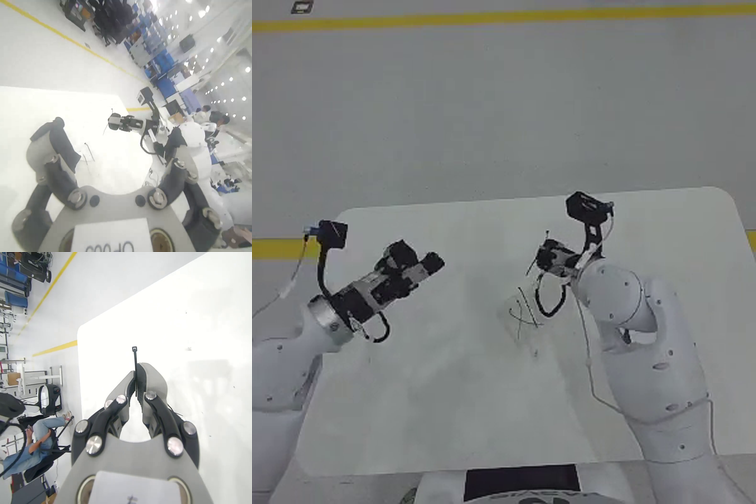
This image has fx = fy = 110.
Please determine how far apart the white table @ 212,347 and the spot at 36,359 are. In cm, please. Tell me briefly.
Just about 472.0 cm.
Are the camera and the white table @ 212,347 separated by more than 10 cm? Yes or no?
Yes
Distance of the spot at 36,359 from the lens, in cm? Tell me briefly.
About 373.0 cm from the camera.
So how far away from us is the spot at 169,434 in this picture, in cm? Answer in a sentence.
The camera is 6.2 cm from the spot at 169,434.
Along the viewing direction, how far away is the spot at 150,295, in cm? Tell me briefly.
Approximately 25.7 cm.
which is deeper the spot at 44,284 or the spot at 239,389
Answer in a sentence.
That would be the spot at 44,284.
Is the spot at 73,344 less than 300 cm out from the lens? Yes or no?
Yes
